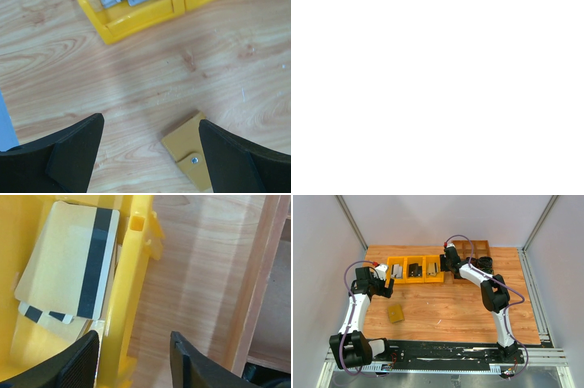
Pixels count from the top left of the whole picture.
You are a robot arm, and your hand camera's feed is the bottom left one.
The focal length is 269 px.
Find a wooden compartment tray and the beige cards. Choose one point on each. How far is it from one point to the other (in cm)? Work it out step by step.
Wooden compartment tray: at (263, 267), depth ≈ 15.7 cm
Beige cards: at (70, 267), depth ≈ 20.6 cm
Difference across the image ≈ 12.7 cm
Depth difference = 20.6 − 15.7 = 4.9 cm
Total distance = √(difference across the image² + depth difference²) = √(12.7² + 4.9²) = 13.6 cm
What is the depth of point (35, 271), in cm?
21.2
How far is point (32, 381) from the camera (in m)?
0.08
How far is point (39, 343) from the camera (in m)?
0.22
